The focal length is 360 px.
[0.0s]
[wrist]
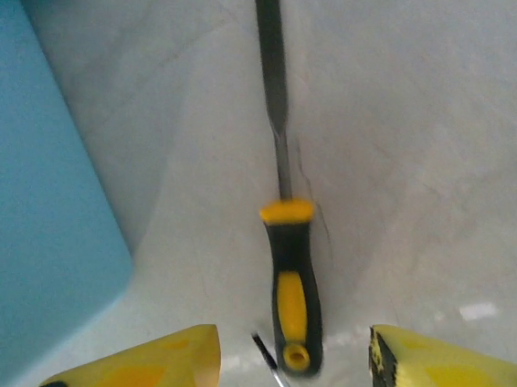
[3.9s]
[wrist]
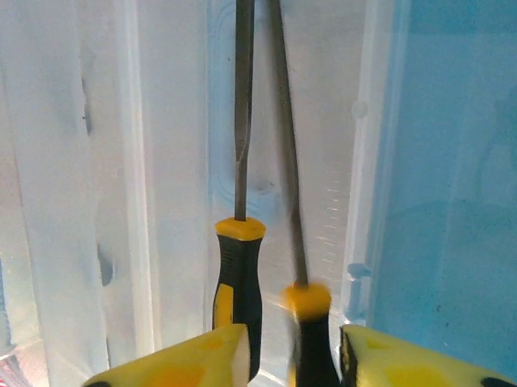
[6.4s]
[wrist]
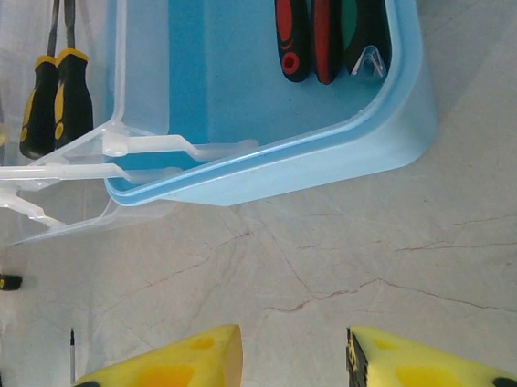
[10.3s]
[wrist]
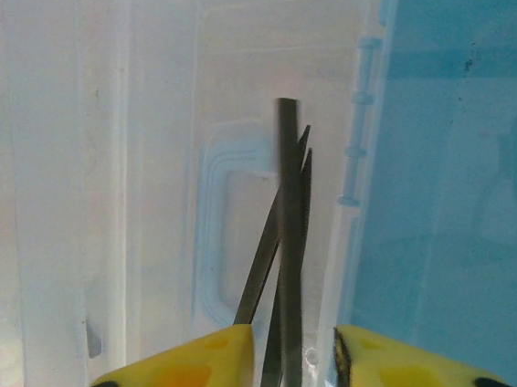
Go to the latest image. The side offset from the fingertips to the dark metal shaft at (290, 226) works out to 1 mm left.
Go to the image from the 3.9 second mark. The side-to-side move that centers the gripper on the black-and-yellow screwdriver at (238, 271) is 18 mm left.
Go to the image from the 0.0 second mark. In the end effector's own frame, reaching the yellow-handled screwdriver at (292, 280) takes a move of 0 mm left, 3 mm up and 23 mm forward.
